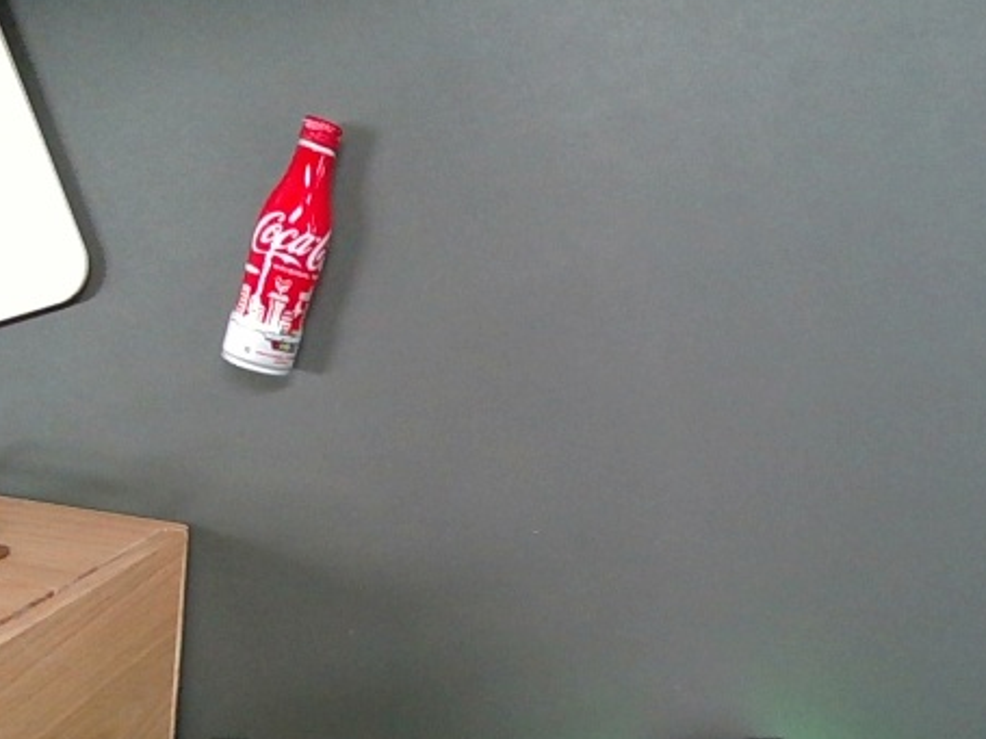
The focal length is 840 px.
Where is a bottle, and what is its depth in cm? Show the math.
Pixel: (282, 267)
Opposite edges: (254, 368), (324, 120)
Size in pixels = √((324 - 254)² + (368 - 120)²) = 258 px
Actual size ≈ 18.5 cm
Depth = focal length · actual size / size in pixels = 840 · 18.5 / 258 = 60.2 cm
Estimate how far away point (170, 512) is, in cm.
68.3
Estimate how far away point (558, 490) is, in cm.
67.7
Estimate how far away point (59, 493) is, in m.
0.679
